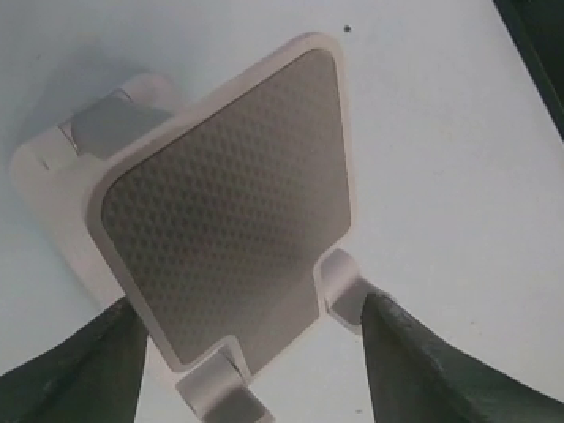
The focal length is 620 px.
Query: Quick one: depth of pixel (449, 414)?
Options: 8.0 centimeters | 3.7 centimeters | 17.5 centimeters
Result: 8.0 centimeters
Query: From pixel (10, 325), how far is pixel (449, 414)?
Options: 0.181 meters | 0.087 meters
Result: 0.181 meters
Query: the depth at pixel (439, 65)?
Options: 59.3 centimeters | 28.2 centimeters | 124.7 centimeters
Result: 28.2 centimeters
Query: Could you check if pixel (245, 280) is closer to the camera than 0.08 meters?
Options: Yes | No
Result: No
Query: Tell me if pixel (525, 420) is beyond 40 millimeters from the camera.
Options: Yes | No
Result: Yes
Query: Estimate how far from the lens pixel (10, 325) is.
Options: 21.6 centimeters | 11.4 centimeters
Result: 21.6 centimeters
